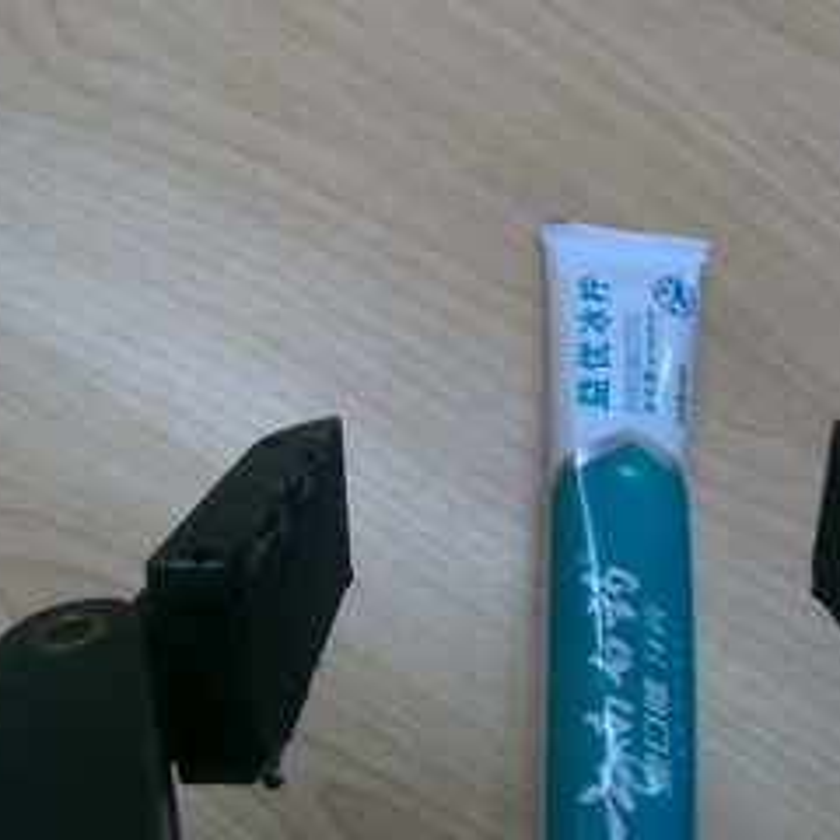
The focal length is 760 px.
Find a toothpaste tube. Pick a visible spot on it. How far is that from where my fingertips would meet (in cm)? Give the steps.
Where the fingertips would meet: pixel (576, 464), depth ≈ 11.2 cm
Toothpaste tube: pixel (624, 274), depth ≈ 20.2 cm
Ahead = object depth − fingertip depth = 20.2 − 11.2 = 9.0 cm
Right of the fingertips ≈ 2.0 cm
Down from the fingertips ≈ -4.5 cm
Total distance = √(ahead² + right² + down²) = √(9.0² + 2.0² + (-4.5)²) = 10.3 cm
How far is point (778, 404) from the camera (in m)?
0.21
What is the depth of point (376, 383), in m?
0.19
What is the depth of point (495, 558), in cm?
18.4
